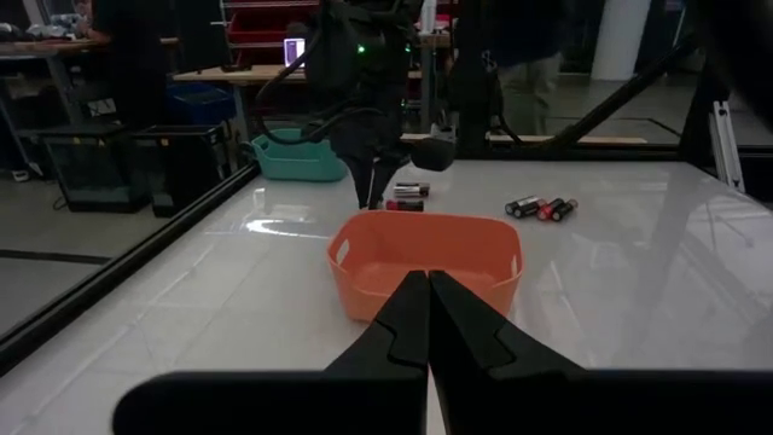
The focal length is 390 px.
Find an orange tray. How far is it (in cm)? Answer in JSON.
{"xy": [388, 243], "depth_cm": 38.1}
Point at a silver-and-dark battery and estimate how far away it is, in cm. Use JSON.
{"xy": [529, 199], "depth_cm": 50.6}
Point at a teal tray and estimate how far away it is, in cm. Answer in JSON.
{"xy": [307, 162], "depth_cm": 59.8}
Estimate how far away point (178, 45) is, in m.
3.520
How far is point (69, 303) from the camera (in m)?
0.333
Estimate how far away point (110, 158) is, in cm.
236.9
